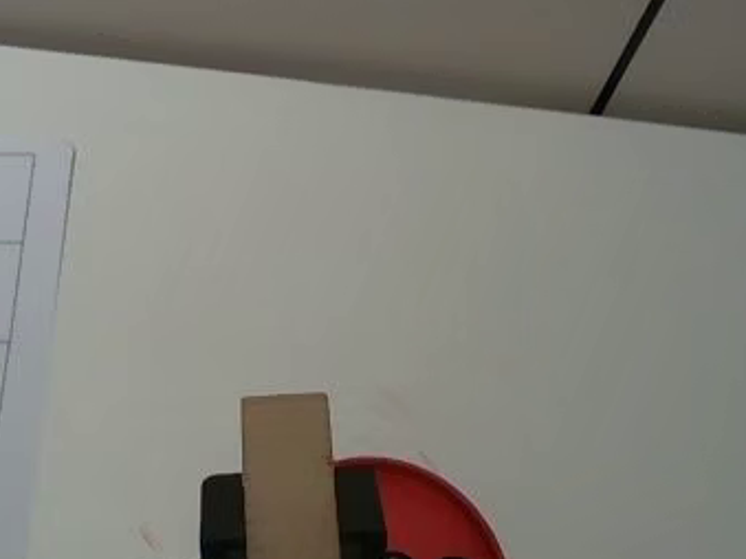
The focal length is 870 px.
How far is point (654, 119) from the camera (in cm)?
30.2
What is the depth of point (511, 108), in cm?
29.2
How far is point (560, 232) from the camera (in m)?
0.27
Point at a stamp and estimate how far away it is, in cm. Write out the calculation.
Location: (291, 505)
Edges: (244, 524), (334, 518)
Size in pixels = sqrt((334 - 244)^2 + (524 - 518)^2) = 90 px
Physical size ≈ 1.7 cm
Distance from the camera = focal length * physical size / size in pixels = 870 * 1.7 / 90 = 16.4 cm
